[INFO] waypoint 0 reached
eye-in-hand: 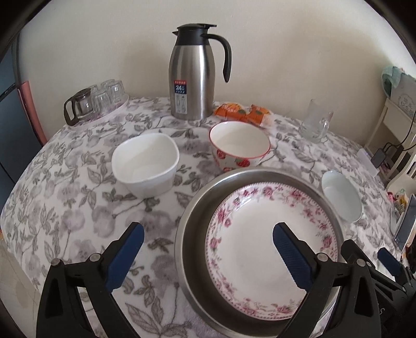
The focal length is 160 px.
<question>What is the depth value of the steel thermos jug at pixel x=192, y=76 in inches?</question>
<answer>13.1 in</answer>
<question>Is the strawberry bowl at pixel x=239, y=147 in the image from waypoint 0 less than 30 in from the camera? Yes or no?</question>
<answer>Yes</answer>
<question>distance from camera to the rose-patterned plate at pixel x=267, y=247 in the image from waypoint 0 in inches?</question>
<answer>7.3 in</answer>
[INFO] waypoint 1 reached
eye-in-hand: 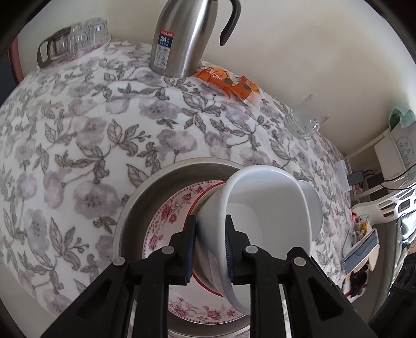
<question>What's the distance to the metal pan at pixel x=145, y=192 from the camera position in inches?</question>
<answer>6.3 in</answer>
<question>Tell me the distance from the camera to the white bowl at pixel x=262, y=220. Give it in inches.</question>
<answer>6.5 in</answer>
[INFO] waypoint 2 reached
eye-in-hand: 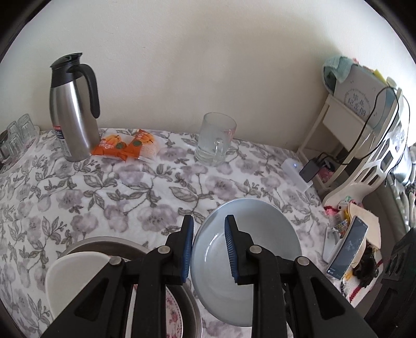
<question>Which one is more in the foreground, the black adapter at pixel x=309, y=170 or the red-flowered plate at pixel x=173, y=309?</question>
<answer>The red-flowered plate</answer>
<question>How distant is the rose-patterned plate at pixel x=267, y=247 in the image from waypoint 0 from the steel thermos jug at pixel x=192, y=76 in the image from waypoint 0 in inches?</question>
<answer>15.3 in</answer>
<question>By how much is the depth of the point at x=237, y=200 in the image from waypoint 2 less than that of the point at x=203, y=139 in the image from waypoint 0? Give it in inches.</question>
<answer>8.6 in</answer>
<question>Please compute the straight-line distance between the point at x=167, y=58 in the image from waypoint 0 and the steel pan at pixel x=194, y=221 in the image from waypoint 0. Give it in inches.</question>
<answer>22.1 in</answer>
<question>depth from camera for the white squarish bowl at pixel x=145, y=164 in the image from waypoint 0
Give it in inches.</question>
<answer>11.9 in</answer>
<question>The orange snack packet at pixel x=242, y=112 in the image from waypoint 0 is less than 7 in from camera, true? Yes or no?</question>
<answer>No</answer>
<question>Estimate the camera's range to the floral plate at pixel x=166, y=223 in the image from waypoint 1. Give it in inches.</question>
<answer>6.7 in</answer>
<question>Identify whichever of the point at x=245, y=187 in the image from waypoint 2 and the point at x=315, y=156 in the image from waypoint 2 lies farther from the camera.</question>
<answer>The point at x=315, y=156 in the image from waypoint 2</answer>
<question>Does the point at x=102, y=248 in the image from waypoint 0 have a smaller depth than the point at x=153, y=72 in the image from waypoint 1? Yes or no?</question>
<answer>Yes</answer>
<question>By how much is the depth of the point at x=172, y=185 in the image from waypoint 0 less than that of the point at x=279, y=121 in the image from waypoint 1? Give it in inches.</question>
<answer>4.4 in</answer>
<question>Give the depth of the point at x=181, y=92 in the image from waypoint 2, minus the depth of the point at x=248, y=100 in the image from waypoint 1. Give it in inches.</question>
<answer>3.3 in</answer>
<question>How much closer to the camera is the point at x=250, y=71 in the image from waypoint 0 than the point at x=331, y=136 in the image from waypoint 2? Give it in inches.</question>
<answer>4.9 in</answer>
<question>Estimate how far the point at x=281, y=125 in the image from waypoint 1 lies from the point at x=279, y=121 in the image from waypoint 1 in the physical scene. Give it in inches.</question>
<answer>0.5 in</answer>
